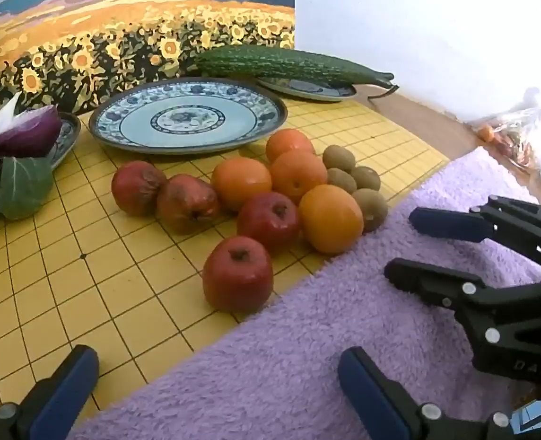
depth of the spot at [50, 279]
No need to be exact. Tell me briefly. -> From where the picture was taken, the spot at [50, 279] is about 117 millimetres away.
depth of the spot at [78, 38]
No need to be exact. Tell me briefly. -> From where the picture was taken, the spot at [78, 38] is about 225 millimetres away.
depth of the spot at [64, 309]
No need to be exact. Tell me briefly. -> From where the picture was taken, the spot at [64, 309] is about 107 millimetres away.
